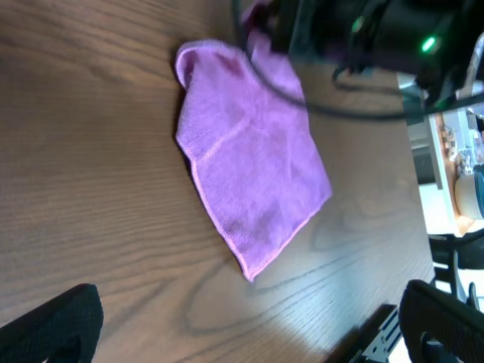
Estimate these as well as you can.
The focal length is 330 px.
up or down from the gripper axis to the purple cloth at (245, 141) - down
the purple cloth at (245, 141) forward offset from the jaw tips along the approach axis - 310 mm
